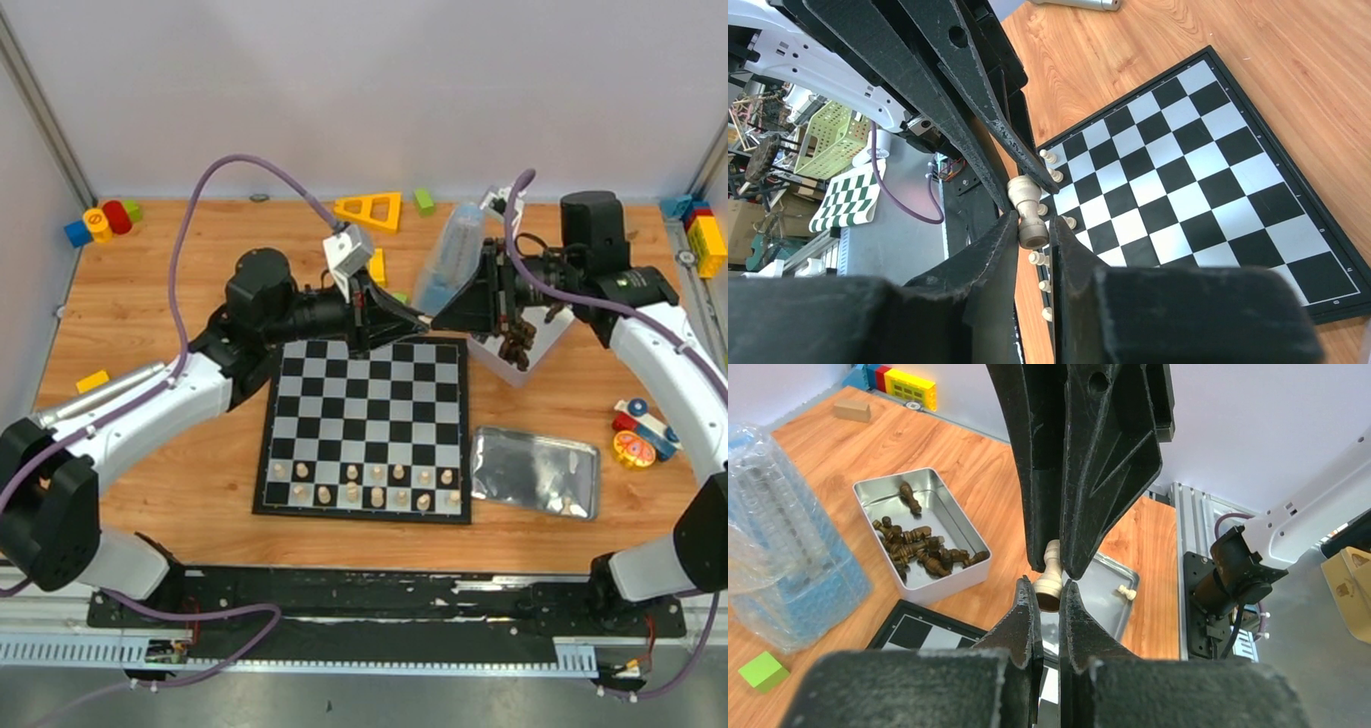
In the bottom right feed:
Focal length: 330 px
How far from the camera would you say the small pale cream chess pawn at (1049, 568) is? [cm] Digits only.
14.7
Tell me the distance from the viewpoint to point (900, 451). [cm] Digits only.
57.0
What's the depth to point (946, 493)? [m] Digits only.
0.483
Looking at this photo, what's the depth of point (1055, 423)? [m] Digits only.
0.154
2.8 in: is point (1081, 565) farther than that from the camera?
yes
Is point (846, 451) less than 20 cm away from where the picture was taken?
no
